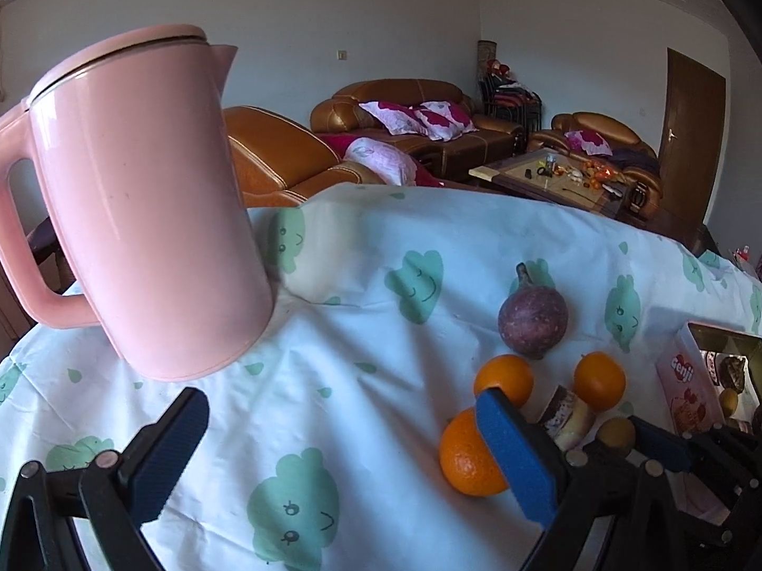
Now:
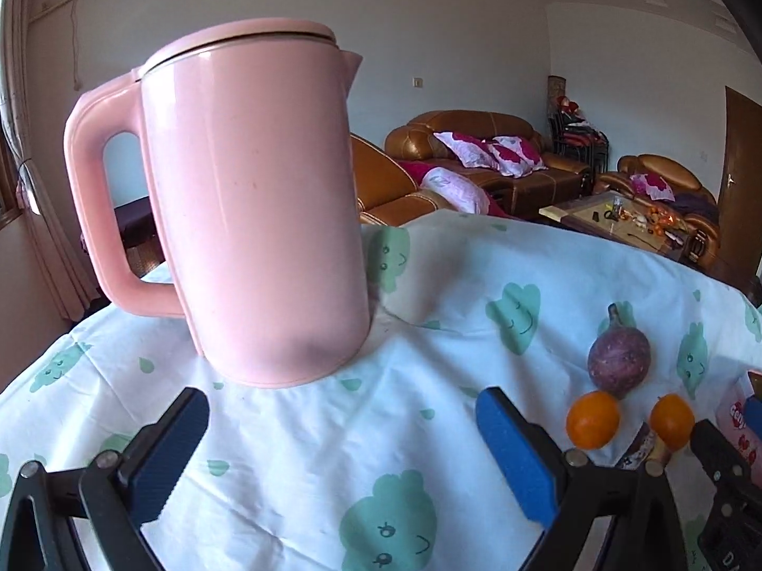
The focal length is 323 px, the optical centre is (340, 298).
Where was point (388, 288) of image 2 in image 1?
[288, 269]
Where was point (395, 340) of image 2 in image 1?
[295, 320]
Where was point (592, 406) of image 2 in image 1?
[500, 370]
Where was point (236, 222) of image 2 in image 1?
[118, 232]
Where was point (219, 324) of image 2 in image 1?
[125, 327]
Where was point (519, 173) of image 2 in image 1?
[448, 136]
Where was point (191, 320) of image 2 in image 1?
[106, 326]
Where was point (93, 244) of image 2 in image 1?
[10, 269]
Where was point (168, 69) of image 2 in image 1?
[50, 95]
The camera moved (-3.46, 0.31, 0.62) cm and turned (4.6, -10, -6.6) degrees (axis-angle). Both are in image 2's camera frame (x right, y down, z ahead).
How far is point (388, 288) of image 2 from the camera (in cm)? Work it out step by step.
In image 1: (288, 269)
Lens distortion: small
Without the rotation = (288, 269) rotated by (-4.6, 10, 6.6) degrees = (347, 293)
Disparity in x = 347 - 388 = -41 px
Pixels from centre = 347 - 340 = 7 px
Depth = (focal length * move right - pixels from centre * move ahead) / disparity = (323 * (-3.46) - 7 * 0.62) / (-41) = (-1117.58 - 4.34) / (-41) = -1121.92 / (-41) = 27.4 cm
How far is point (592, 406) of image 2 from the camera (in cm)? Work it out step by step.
In image 1: (500, 370)
Lens distortion: too large to triangulate
Depth: about 13.2 cm
